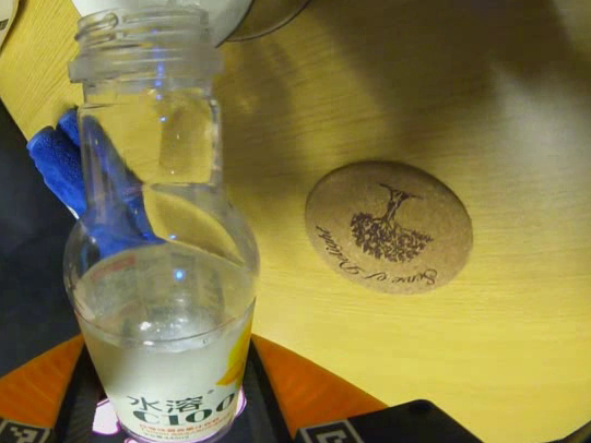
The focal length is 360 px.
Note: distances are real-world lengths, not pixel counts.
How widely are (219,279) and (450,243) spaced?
0.418 ft

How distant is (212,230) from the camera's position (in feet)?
0.300

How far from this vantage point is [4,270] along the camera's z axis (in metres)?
0.321

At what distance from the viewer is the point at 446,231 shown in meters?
0.165

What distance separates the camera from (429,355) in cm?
24.4

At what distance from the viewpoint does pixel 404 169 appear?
0.510 feet

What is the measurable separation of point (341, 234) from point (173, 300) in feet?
0.429

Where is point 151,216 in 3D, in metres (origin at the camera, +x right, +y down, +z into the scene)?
(-0.036, -0.001, 0.082)

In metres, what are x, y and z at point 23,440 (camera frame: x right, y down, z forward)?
(-0.057, 0.064, 0.049)

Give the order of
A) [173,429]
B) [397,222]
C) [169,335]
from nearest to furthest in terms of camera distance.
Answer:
1. [169,335]
2. [173,429]
3. [397,222]

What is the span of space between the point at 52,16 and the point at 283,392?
300mm

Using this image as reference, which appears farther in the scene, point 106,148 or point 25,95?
point 25,95

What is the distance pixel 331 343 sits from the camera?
305mm

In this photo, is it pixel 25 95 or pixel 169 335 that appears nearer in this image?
pixel 169 335

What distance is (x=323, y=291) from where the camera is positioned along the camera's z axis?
256mm

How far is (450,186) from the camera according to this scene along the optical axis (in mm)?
148

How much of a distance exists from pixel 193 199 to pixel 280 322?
0.881 feet

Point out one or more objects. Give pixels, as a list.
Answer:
- clear plastic water bottle (163, 258)
